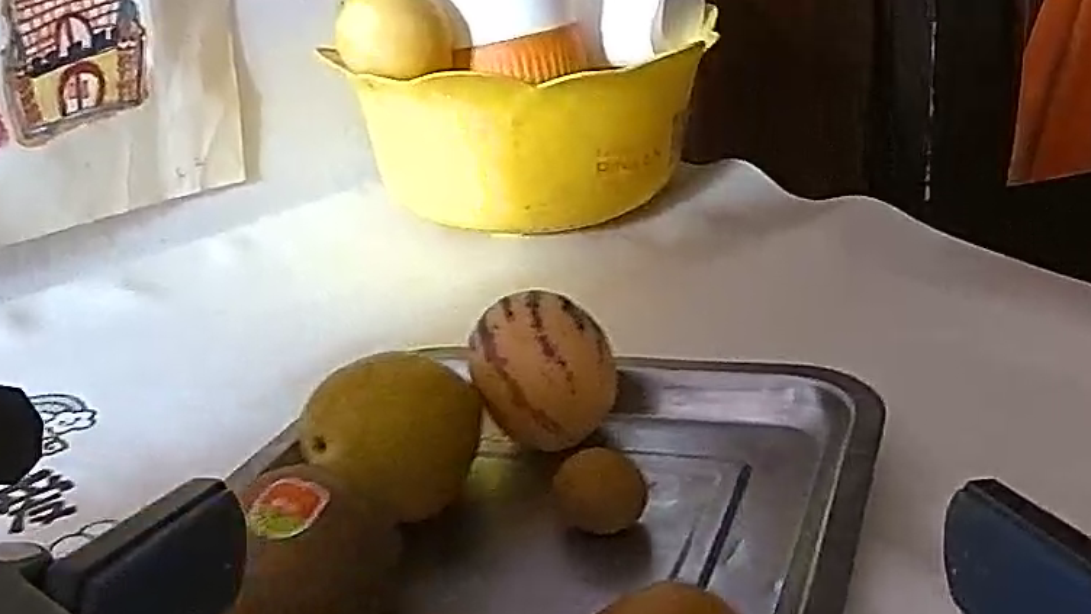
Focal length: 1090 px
To sit at the horizontal centre of the frame, the grey metal tray at pixel (755, 462) should move left.
Which way the grey metal tray at pixel (755, 462) moves to reach the striped pepino melon, left or right in the image: left.
In this shot, the vertical image direction of the grey metal tray at pixel (755, 462) with respect to the yellow plastic bowl at pixel (464, 148) is down.
For the yellow plastic bowl at pixel (464, 148) versus the brown fruit at pixel (319, 547) in the camera frame, the vertical direction is up.
The brown fruit at pixel (319, 547), compared to the striped pepino melon, appears on the left side in the image.
